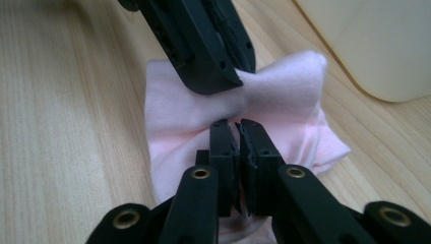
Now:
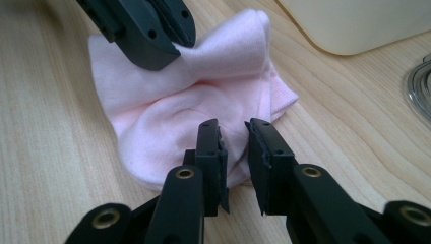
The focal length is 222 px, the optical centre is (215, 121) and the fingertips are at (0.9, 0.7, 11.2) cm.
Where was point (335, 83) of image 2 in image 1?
[381, 132]
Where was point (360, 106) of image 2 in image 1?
[408, 160]
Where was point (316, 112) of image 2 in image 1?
[362, 164]
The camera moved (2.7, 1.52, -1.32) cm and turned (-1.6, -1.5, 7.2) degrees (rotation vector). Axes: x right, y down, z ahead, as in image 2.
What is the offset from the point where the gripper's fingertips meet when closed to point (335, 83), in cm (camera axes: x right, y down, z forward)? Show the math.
Match in image 1: (381, 132)
Lens distortion: small
With the camera's turn undone = (381, 132) rotated by (1.6, 1.5, -7.2) degrees = (390, 104)
Parallax in x = 390 − 335 = 55 px
Pixels from centre = 390 − 215 = 175 px
Depth = (focal length × move right − pixels from centre × move ahead) ÷ parallax = (222 × 2.7 − 175 × (-1.32)) ÷ 55 = (599.4 − (-231)) ÷ 55 = 830.4 ÷ 55 = 15.1 cm
Right of the camera = (x − centre x) × depth ÷ focal length = (335 − 215) × 15.1 ÷ 222 = 8.2 cm
Down from the camera = (y − centre y) × depth ÷ focal length = (83 − 121) × 15.1 ÷ 222 = -2.6 cm
Offset = (right, down, depth) − fingertips = (8.2, -2.6, 15.1) − (0.9, 0.7, 11.2) = (7.3, -3.3, 3.9) cm
If I closed now, would that point be between the fingertips? no
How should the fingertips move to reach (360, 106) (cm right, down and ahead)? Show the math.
Match in image 1: (408, 160)
Lens distortion: small
With the camera's turn undone = (408, 160) rotated by (1.6, 1.5, -7.2) degrees = (421, 129)
Parallax in x = 421 − 360 = 61 px
Pixels from centre = 421 − 215 = 206 px
Depth = (focal length × move right − pixels from centre × move ahead) ÷ parallax = (222 × 2.7 − 206 × (-1.32)) ÷ 61 = (599.4 − (-271.92)) ÷ 61 = 871.32 ÷ 61 = 14.3 cm
Right of the camera ≈ 9.5 cm
Down from the camera ≈ -1.0 cm
Offset = (right, down, depth) − fingertips = (9.5, -1.0, 14.3) − (0.9, 0.7, 11.2) = (8.6, -1.7, 3.1) cm
If I closed now, would that point be between the fingertips? no
